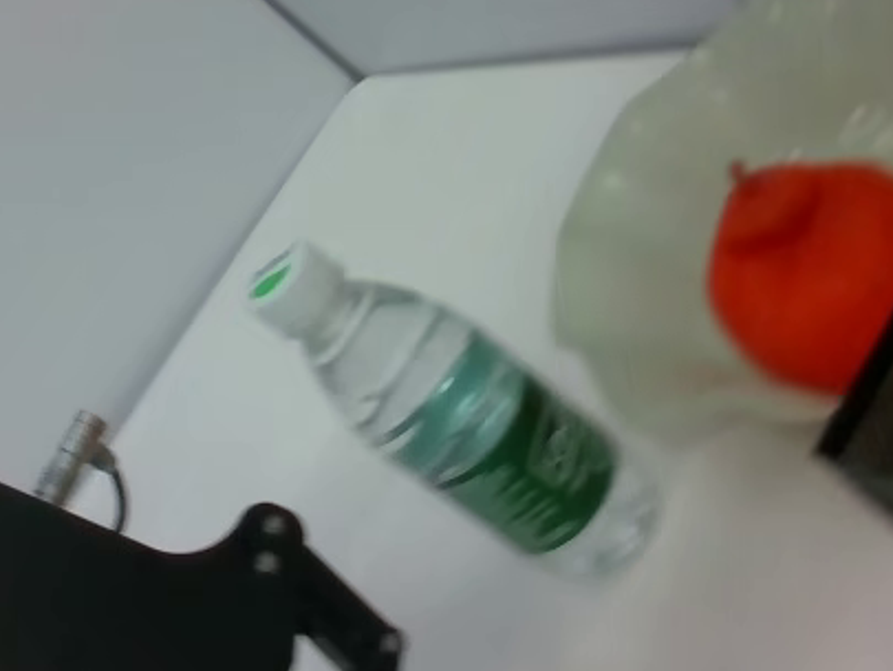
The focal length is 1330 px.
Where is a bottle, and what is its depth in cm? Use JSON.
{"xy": [433, 393], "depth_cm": 46.5}
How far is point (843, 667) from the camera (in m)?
0.414
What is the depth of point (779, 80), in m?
0.558
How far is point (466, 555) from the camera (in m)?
0.580
